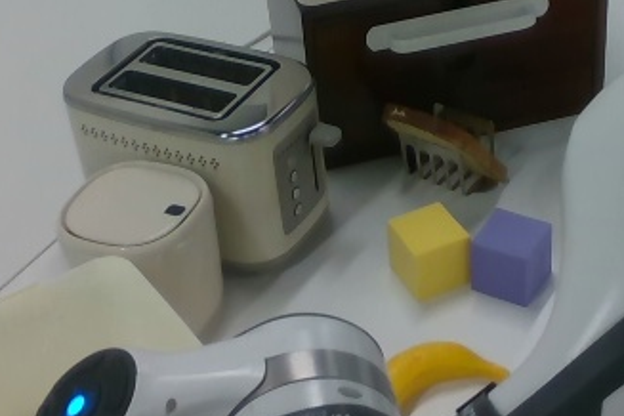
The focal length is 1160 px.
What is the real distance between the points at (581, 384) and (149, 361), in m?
0.210
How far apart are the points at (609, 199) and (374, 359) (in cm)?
15.7
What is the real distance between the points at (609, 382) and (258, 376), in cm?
17.3
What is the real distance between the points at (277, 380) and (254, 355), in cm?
2.1
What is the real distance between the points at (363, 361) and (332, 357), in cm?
1.8
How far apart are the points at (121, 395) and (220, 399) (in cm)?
4.7
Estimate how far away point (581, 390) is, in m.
0.470
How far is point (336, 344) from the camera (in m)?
0.575
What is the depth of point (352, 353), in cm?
57.4
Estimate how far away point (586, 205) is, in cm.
50.7
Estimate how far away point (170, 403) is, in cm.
54.7
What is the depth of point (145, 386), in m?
0.547
